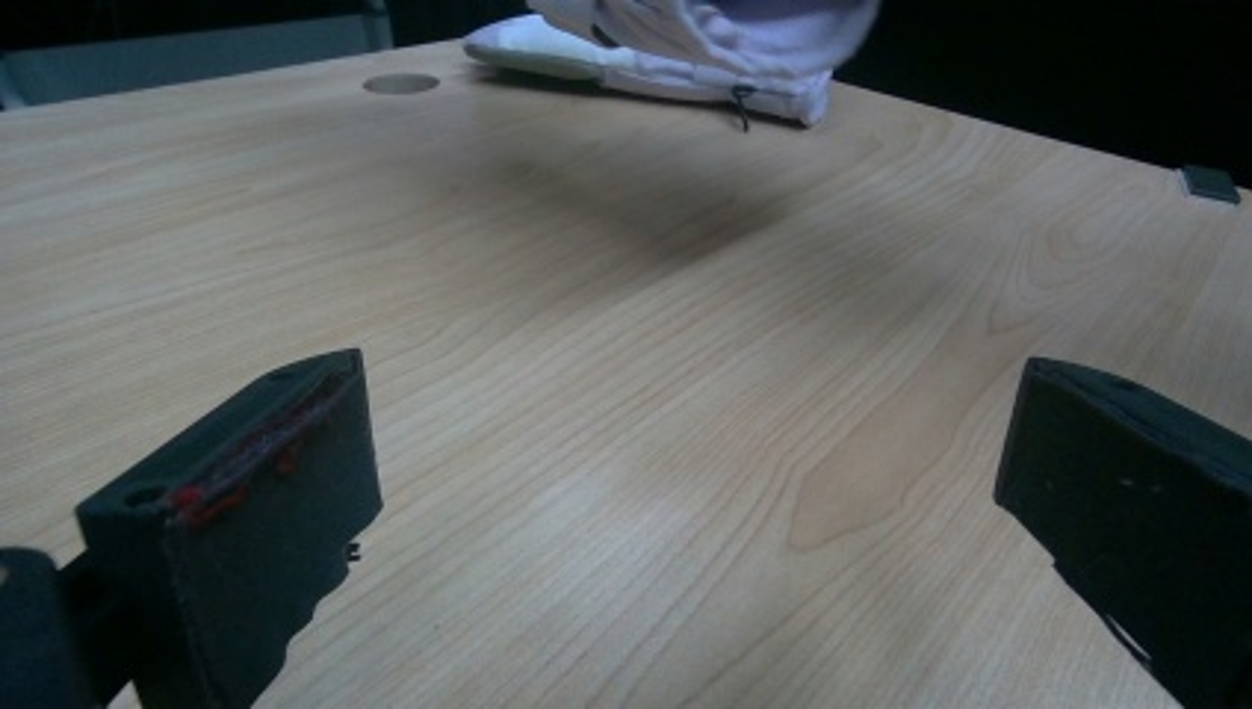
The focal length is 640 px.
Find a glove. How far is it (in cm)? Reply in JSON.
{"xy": [524, 45], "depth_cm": 41.1}
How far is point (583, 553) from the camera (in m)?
0.149
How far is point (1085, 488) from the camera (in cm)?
7.4
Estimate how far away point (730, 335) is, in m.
0.220
